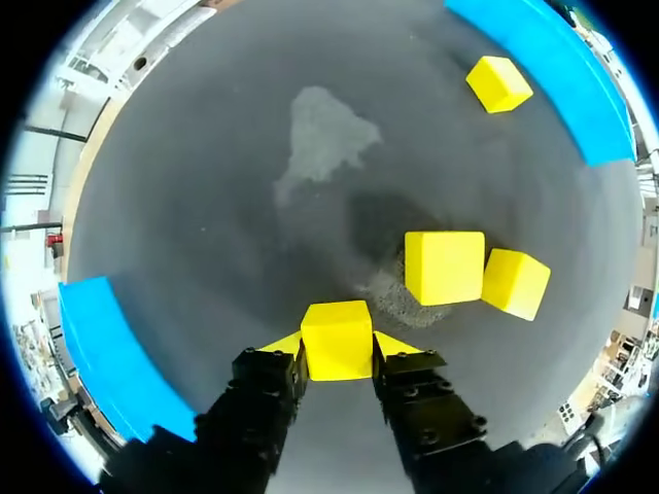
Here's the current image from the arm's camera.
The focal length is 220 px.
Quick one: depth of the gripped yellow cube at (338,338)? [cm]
Measured from the camera, the gripped yellow cube at (338,338) is 8.7 centimetres away.
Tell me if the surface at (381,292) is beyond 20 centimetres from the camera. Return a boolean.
false
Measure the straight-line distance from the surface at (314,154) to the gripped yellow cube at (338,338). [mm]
Between the surface at (314,154) and the gripped yellow cube at (338,338), the distance is 92 millimetres.
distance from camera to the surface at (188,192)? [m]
From the viewpoint of this photo, the surface at (188,192) is 0.113 metres away.
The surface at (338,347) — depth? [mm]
The distance from the camera to the surface at (338,347) is 87 millimetres.
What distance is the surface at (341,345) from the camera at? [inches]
The surface at (341,345) appears at a camera distance of 3.4 inches.
